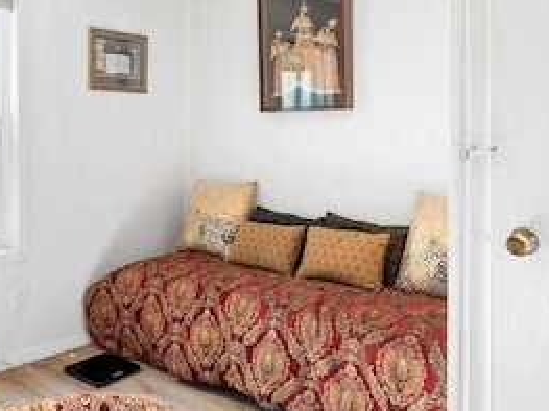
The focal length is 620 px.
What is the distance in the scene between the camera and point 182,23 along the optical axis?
3.93 meters

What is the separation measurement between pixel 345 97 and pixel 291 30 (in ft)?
1.70

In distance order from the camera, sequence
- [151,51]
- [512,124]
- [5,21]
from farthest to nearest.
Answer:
[151,51]
[5,21]
[512,124]

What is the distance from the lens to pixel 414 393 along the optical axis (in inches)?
92.1

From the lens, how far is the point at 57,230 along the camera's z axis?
332cm

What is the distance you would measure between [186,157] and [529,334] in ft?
9.06

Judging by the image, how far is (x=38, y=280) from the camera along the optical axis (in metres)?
3.26

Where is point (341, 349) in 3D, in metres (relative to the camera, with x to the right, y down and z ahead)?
(0.25, 0.56, 2.58)

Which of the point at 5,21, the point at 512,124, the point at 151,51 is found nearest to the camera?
the point at 512,124

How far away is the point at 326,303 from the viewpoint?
9.00 feet

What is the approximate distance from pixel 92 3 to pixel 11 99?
0.75 metres

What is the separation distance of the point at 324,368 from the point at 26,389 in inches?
56.0

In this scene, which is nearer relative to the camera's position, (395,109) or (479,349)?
(479,349)

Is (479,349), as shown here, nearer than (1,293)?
Yes

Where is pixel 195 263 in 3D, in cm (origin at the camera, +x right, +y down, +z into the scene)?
(-45, 31, 345)

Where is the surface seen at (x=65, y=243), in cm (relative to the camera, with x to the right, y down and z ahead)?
(-116, 20, 336)

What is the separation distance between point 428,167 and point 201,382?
152 centimetres

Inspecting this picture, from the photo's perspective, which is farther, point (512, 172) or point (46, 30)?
point (46, 30)

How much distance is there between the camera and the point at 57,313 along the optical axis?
338 cm

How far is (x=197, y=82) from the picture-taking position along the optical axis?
3.97 meters

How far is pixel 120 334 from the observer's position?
339cm

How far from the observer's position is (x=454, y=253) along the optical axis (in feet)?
5.74

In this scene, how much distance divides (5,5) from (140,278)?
1.59m
